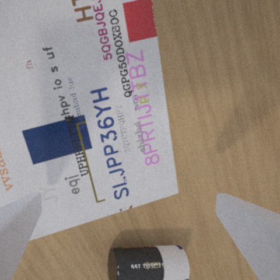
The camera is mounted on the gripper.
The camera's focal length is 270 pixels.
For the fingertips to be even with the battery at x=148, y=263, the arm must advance 1.6 centimetres.
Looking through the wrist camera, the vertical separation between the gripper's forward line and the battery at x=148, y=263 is 4.9 centimetres down.
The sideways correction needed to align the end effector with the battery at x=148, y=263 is 1.4 centimetres to the right.
